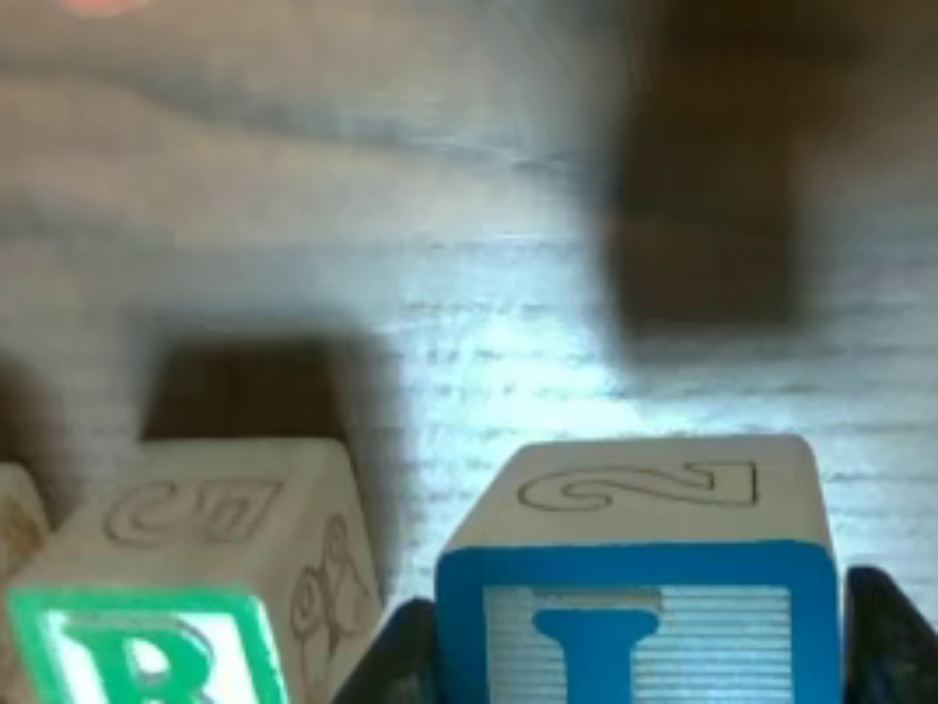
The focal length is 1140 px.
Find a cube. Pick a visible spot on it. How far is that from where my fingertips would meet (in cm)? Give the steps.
Where the fingertips would meet: at (609, 685), depth ≈ 9.5 cm
Cube: at (635, 569), depth ≈ 7.9 cm
Forward = object depth − fingertip depth = 7.9 − 9.5 = -1.6 cm
Right of the fingertips ≈ 0.2 cm
Down from the fingertips ≈ -1.4 cm
Straight-line distance = √(forward² + right² + down²) = √((-1.6)² + 0.2² + (-1.4)²) = 2.1 cm
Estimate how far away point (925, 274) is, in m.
0.13
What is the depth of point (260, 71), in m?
0.13
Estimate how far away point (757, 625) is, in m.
0.08
